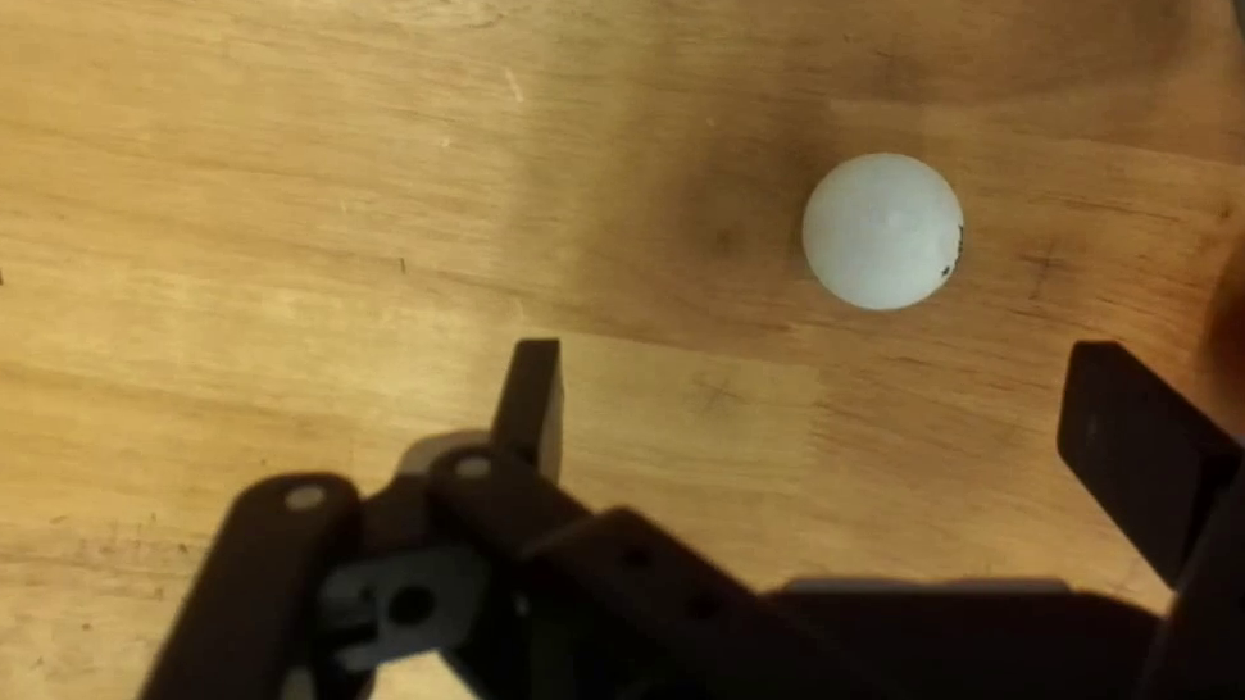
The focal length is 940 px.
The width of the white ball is 3.8cm.
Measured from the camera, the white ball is 22.6cm away.
